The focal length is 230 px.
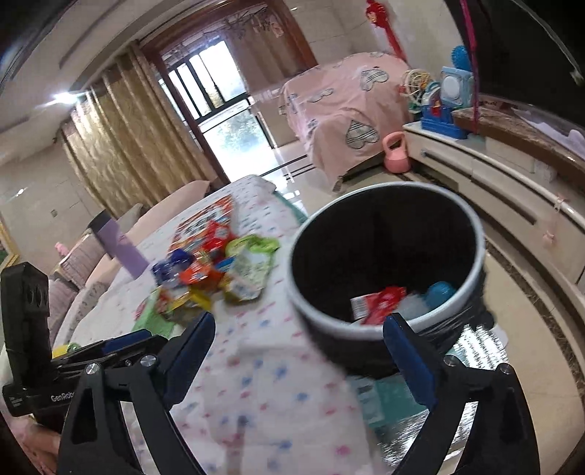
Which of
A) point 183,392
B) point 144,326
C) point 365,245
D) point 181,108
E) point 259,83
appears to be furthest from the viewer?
point 259,83

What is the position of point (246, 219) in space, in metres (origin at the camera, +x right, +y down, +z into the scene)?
(-0.088, -0.034, 0.422)

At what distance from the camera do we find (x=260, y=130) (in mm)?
3400

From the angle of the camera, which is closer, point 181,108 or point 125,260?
point 125,260

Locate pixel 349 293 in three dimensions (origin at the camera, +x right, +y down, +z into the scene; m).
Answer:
(0.084, 0.082, 0.317)

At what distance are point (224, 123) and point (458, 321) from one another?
390.1 cm

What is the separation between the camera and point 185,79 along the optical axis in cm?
272.9

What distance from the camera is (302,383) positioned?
151 mm

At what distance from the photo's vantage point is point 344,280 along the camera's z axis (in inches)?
12.52

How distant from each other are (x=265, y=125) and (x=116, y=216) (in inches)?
101.78

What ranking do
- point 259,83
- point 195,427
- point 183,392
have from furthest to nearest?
1. point 259,83
2. point 195,427
3. point 183,392

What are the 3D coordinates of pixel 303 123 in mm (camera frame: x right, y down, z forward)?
(80, -871, 1559)

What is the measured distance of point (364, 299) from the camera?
0.310 metres

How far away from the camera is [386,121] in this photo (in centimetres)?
115.5

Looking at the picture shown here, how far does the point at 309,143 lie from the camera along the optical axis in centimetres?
148.3

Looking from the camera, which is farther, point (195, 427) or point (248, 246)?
point (248, 246)

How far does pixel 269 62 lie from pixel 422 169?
114.99 inches

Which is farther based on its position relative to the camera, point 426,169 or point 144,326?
point 426,169

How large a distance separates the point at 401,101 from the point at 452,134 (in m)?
0.494

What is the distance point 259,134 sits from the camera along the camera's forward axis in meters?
3.439

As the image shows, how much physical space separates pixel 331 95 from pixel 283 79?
2.119 m

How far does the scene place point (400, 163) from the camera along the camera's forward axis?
4.056 ft

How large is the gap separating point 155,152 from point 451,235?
2529mm
